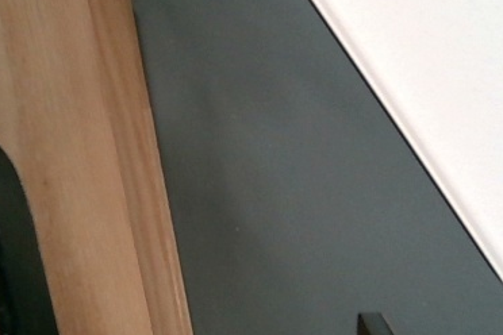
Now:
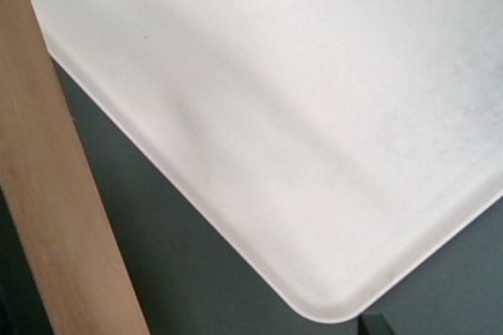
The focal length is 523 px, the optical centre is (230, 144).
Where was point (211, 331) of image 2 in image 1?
[397, 295]
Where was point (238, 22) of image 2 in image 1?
out of view
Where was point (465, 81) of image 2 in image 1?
out of view
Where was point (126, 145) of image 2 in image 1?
[349, 81]
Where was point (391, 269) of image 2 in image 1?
out of view
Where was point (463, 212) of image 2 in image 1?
out of view
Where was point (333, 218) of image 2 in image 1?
out of view
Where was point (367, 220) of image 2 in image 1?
out of view
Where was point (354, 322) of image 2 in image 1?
out of view
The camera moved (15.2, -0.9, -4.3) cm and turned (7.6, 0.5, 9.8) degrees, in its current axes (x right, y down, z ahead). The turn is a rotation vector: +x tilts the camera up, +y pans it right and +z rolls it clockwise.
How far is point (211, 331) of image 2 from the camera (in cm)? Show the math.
In image 1: (397, 295)
Lens distortion: small
Without the rotation = (397, 295) rotated by (-7.6, -0.5, -9.8) degrees = (430, 340)
Shift in x = 430 - 211 = 219 px
Pixels from centre = 430 - 230 = 200 px
Depth = (focal length · move right - pixels from centre · move ahead) / shift = (523 · 15.2 - 200 · (-4.3)) / 219 = (7949.6 - (-860)) / 219 = 8809.6 / 219 = 40.2 cm
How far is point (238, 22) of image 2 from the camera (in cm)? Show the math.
In image 1: out of view, so can't triangulate
Depth by eye ≈ 36.2 cm
